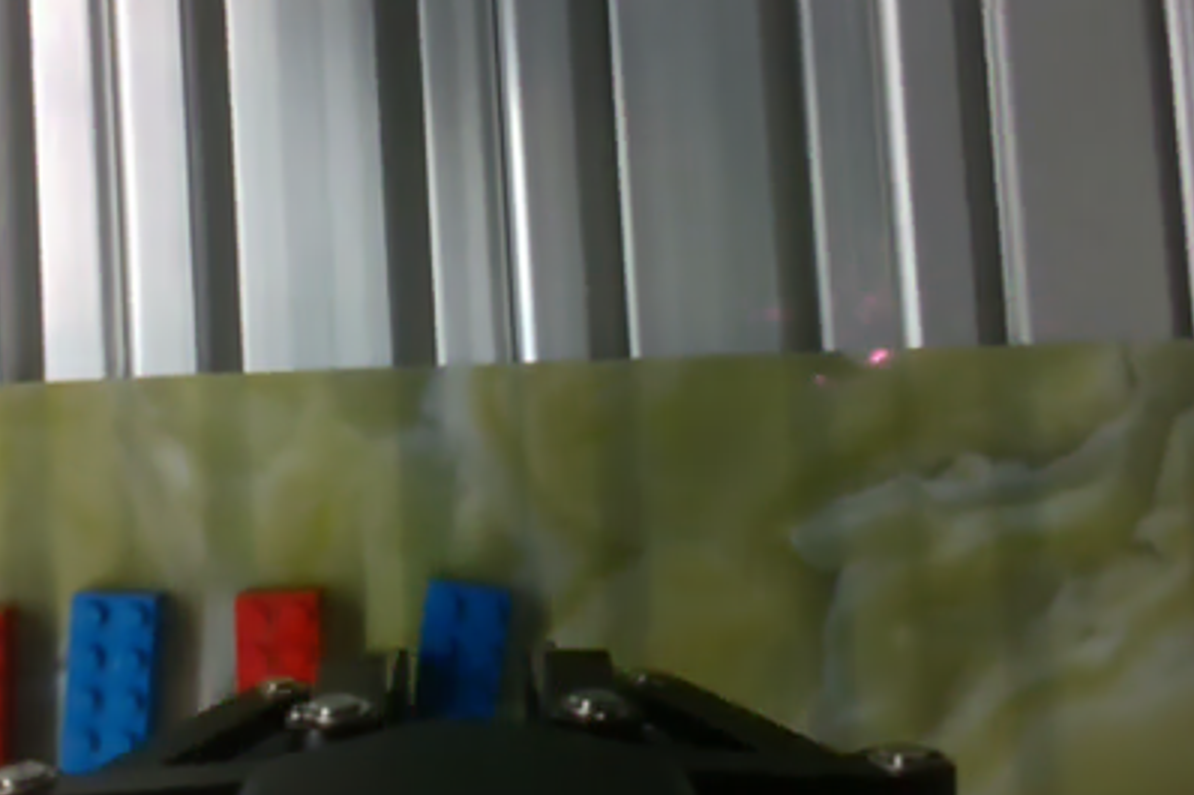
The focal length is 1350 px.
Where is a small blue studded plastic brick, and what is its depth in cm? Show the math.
Location: (112, 619)
Endpoints: (68, 680), (158, 687)
Size in the image = sqrt((158 - 68)^2 + (687 - 680)^2) = 90 px
Physical size ≈ 1.7 cm
Distance from the camera = focal length * physical size / size in the image = 1350 * 1.7 / 90 = 25.5 cm
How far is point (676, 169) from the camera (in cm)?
27.9
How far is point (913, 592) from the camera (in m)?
0.273
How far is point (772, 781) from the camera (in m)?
0.125
